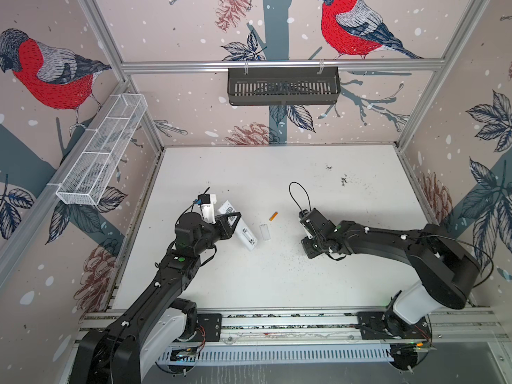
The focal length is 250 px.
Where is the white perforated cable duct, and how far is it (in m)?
(280, 352), 0.712 m
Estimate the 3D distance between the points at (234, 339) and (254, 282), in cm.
16.6
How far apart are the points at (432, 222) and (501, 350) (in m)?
0.42
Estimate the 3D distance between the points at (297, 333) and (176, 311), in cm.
35.4
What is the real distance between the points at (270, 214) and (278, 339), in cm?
41.4
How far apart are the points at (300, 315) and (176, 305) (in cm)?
37.2
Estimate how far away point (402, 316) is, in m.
0.62
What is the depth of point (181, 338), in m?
0.70
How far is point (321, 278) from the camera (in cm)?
84.2
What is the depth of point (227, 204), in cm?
80.8
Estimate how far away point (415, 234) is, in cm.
50.6
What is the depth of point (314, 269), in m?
0.86
